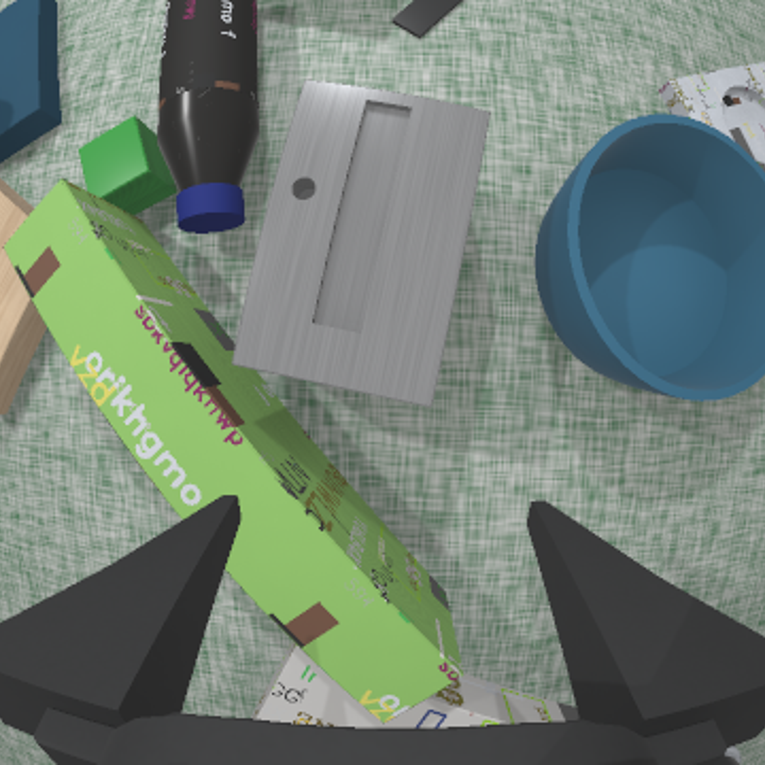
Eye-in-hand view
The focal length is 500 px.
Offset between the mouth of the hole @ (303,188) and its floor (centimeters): 1.1
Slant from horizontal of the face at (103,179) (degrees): 1
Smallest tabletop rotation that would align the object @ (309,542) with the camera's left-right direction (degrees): 50
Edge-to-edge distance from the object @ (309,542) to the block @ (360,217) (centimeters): 1.2
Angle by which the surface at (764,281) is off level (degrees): 87
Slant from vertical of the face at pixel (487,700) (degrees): 0
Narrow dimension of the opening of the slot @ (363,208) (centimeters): 1.5
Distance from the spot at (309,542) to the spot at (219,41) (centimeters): 20.9
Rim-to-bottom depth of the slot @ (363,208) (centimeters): 0.3
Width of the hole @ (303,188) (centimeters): 0.8
